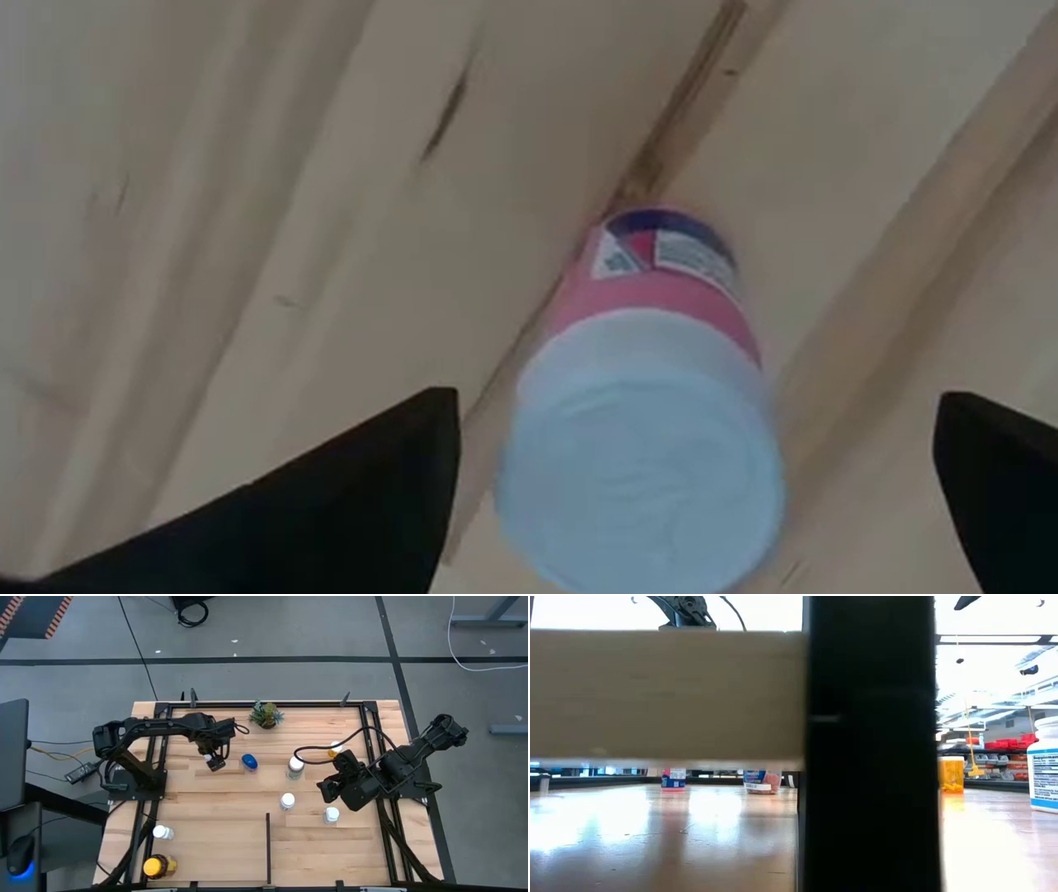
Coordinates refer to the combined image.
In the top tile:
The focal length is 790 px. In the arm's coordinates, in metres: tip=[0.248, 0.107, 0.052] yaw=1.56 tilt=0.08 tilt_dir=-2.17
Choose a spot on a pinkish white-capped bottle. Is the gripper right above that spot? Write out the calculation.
Pinkish white-capped bottle: at (643, 459)
Where the gripper would land: (714, 434)
Offset right in the picture ≈ -0.009 m
Offset up in the picture ≈ 0.002 m
Picture right, in the arm's axes = (cos(yaw), sin(yaw)) = (cos(1.56), sin(1.56)) = (0.011, 1.000)
Picture up, in the arm's axes = (-sin(yaw), cos(yaw)) = (-1.000, 0.011)
Move = offset right × picture right + offset up × picture up = -0.009 × (0.011, 1.000) + 0.002 × (-1.000, 0.011) = (-0.002, -0.009) m
Goal = tip + move = (0.248, 0.107) + (-0.002, -0.009) = (0.246, 0.098) m
Length of the move = √((-0.002)² + (-0.009)²) = 0.009 m
Lined up (within 0.02 m)? 0.009 < 0.02, so yes
